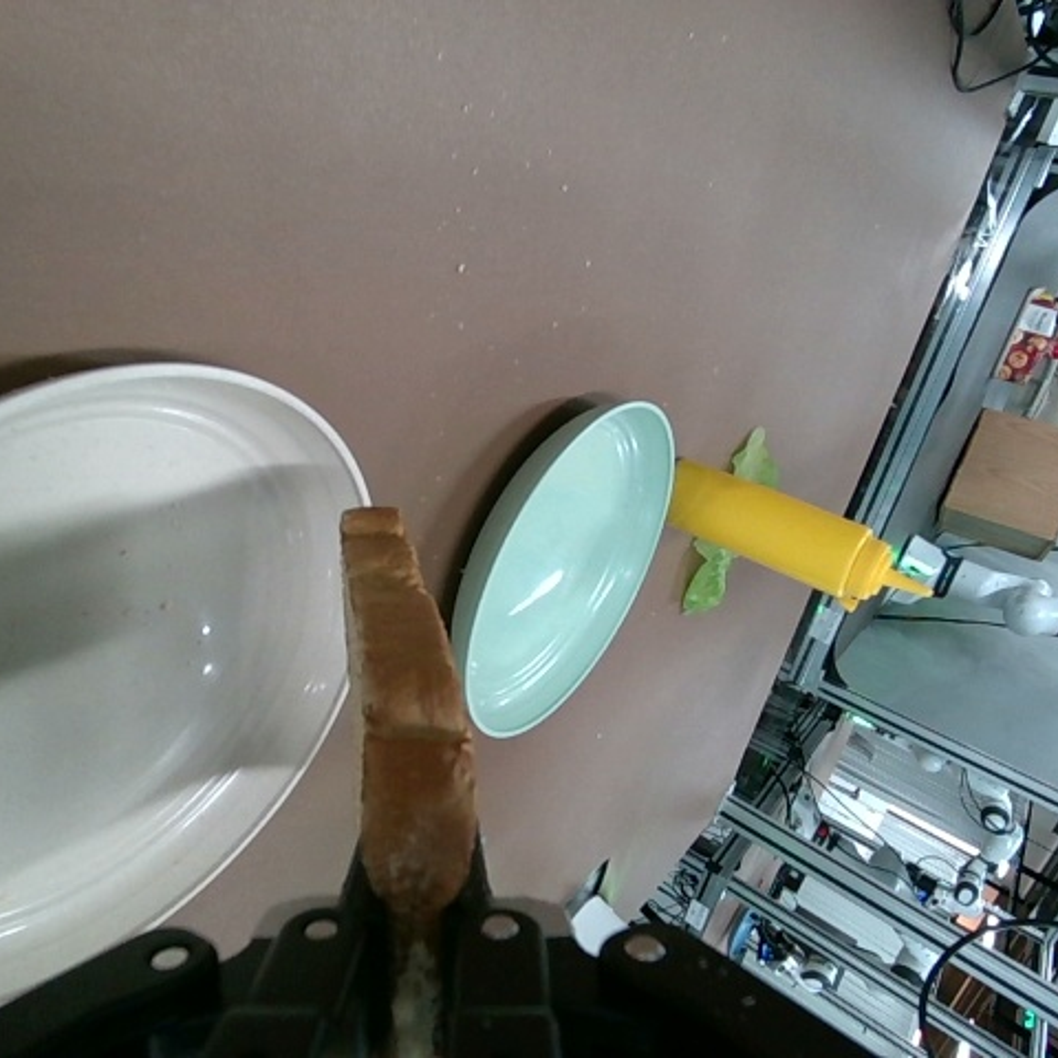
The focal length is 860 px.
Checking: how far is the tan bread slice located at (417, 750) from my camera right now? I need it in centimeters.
12.6
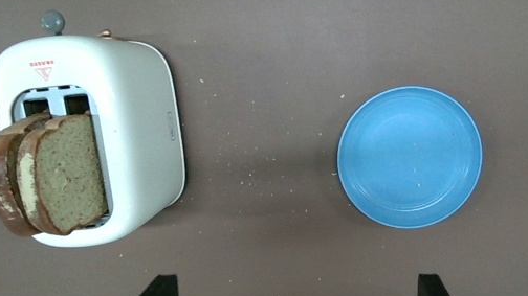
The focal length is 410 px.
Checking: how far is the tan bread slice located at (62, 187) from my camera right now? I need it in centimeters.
37.3
